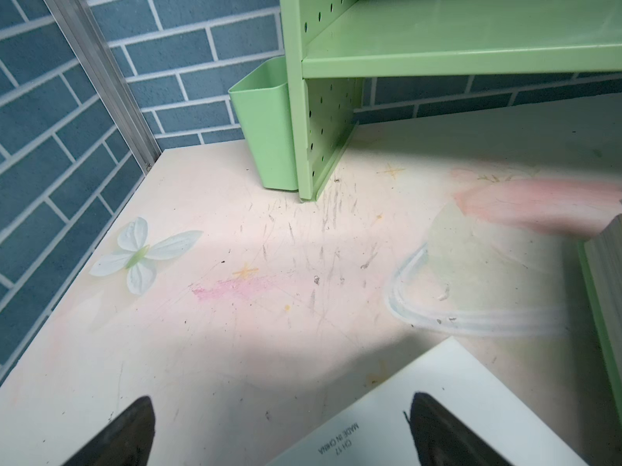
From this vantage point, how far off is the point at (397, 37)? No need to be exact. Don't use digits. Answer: Twenty centimetres
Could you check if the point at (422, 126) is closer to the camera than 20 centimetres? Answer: No
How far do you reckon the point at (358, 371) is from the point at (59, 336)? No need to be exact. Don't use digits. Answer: Twenty-six centimetres
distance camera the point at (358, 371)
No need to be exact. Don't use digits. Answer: Seventeen centimetres
